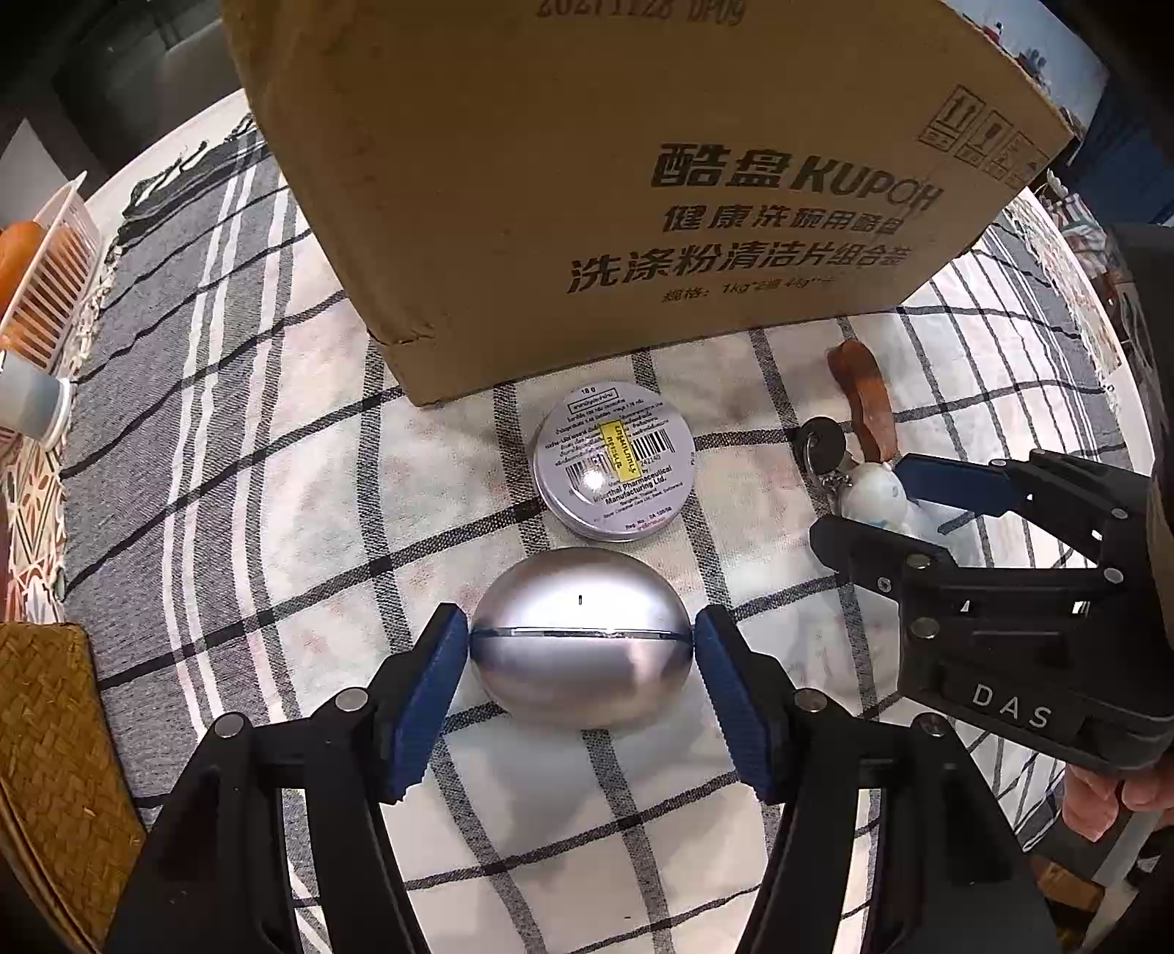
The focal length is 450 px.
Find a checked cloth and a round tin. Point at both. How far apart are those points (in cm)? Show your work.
Checked cloth: at (294, 514), depth ≈ 13.8 cm
Round tin: at (615, 459), depth ≈ 13.2 cm
Offset across the image ≈ 11.4 cm
Depth offset = 13.8 - 13.2 = 0.6 cm
Straight-line distance = sqrt(offset across the image^2 + depth offset^2) = sqrt(11.4^2 + 0.6^2) = 11.4 cm
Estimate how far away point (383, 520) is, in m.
0.141
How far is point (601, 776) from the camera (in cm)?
12.9
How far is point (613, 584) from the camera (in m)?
0.119
